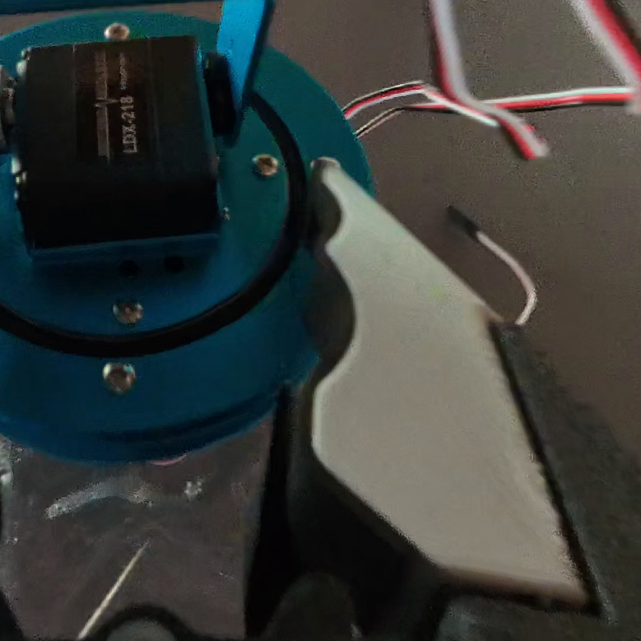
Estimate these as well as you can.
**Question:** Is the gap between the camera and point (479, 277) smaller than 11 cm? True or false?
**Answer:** false

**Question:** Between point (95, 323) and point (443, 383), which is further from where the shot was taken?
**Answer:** point (95, 323)

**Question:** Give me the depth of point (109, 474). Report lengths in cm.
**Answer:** 19.1 cm

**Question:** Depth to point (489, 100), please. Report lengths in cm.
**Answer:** 28.5 cm

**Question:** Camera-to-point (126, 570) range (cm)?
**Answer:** 18.3 cm

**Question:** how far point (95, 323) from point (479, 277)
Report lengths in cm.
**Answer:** 15.7 cm

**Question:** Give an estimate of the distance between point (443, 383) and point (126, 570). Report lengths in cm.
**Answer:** 13.1 cm

